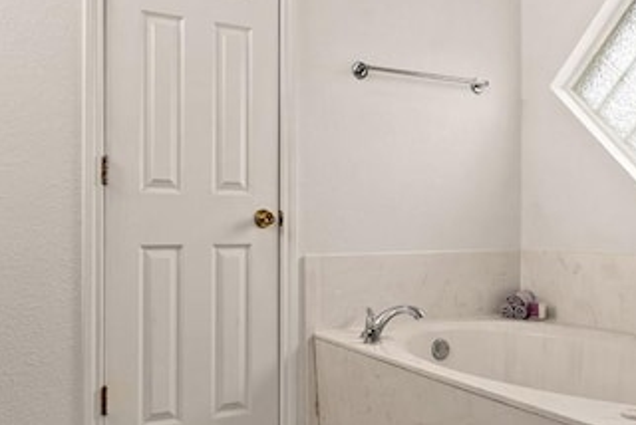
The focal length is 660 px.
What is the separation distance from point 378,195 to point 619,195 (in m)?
0.90

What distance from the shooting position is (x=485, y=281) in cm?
276

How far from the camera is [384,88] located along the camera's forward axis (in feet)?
8.43

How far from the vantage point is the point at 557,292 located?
2.67m

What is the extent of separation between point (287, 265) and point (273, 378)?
403 mm

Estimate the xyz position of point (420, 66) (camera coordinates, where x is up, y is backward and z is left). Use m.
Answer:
(0.59, -2.65, -0.41)

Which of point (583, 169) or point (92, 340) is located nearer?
point (92, 340)

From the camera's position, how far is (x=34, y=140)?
1991 millimetres

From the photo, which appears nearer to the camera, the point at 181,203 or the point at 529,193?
the point at 181,203

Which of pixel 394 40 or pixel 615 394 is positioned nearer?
pixel 615 394

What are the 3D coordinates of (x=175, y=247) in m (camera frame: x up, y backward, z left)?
(-0.12, -2.20, 0.46)

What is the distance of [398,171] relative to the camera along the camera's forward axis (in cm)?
260

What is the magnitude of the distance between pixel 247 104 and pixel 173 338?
0.83 meters

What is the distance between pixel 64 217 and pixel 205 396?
0.74m

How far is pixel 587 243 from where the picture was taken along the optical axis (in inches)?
101

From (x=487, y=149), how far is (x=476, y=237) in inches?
15.0

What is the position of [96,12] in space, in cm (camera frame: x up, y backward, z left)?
(61, -206, 67)

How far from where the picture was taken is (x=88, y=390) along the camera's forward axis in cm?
205

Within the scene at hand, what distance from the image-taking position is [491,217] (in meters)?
2.81

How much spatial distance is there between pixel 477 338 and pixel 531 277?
49 cm

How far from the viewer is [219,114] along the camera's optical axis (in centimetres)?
227
